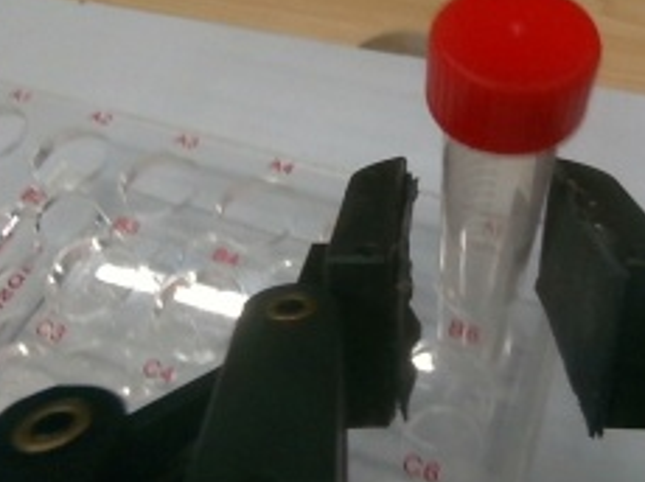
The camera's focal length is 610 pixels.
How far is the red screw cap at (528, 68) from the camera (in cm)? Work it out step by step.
Actual size ≈ 1.9 cm
Endpoints: (430, 68), (595, 68)
Size in pixels = 595 − 430 = 165 px
Depth = focal length × actual size ÷ size in pixels = 610 × 1.9 ÷ 165 = 7.0 cm
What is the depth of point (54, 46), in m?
0.27
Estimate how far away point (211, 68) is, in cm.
25.8
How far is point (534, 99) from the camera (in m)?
0.07
